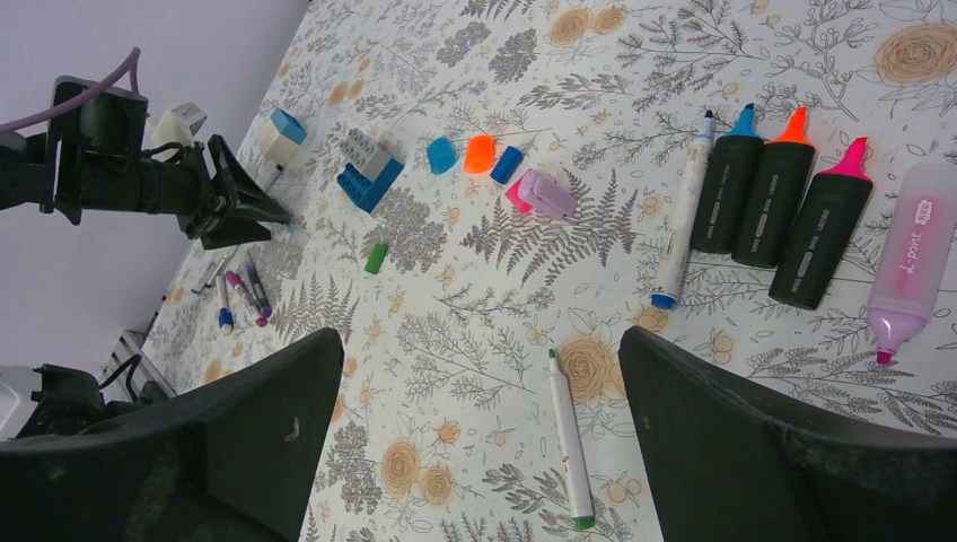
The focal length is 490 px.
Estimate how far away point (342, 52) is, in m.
0.708
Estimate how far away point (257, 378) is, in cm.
9.9
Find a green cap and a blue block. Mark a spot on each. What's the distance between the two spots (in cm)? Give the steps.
Green cap: at (582, 519), depth ≈ 28.7 cm
Blue block: at (509, 160), depth ≈ 41.6 cm
Gap across the image ≈ 24.5 cm
Depth gap = 41.6 − 28.7 = 12.9 cm
Total distance = √(gap across the image² + depth gap²) = √(24.5² + 12.9²) = 27.7 cm
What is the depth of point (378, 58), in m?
0.637
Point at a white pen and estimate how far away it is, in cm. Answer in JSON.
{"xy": [666, 290], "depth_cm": 29.7}
